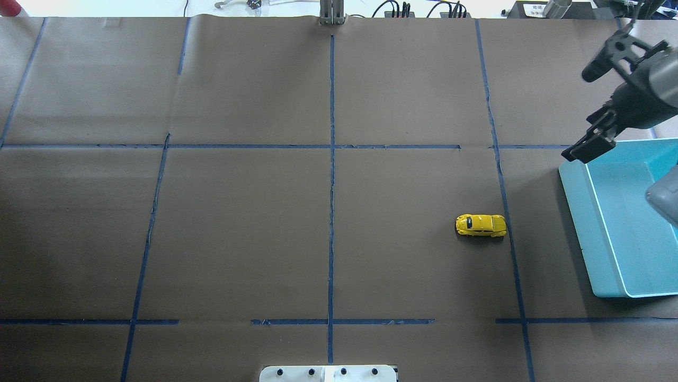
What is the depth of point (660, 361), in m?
0.74
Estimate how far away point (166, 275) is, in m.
0.79
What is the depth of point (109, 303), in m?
0.76
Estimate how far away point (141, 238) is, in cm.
81.8
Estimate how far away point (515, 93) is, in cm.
95.3
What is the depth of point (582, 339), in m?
0.75
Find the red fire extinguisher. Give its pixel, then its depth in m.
(8, 8), 1.141 m
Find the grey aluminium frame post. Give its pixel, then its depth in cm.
(331, 12), 99.1 cm
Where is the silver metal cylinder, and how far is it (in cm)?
(553, 9), 107.7 cm
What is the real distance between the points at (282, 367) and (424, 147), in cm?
57.6
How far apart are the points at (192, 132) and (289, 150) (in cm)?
24.3
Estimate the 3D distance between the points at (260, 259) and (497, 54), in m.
0.81
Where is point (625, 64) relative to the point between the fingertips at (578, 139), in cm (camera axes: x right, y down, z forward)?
-3.9, -7.6, -15.7
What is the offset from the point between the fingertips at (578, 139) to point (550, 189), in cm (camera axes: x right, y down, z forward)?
7.3, 8.6, 21.7
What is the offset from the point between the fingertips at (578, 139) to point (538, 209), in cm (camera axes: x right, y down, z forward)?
3.9, 13.2, 20.4
